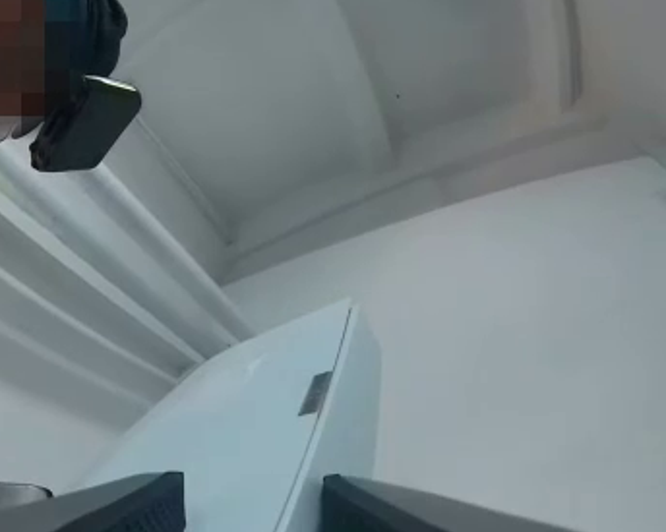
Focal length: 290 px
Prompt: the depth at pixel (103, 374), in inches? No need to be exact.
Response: About 34 inches

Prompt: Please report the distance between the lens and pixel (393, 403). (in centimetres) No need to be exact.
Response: About 88 centimetres

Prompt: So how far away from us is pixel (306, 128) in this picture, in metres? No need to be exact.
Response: About 1.86 metres

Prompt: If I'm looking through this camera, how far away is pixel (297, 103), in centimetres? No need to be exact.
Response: About 174 centimetres

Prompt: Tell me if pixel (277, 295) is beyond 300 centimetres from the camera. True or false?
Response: False

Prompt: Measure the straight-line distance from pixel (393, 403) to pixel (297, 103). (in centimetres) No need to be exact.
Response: About 169 centimetres

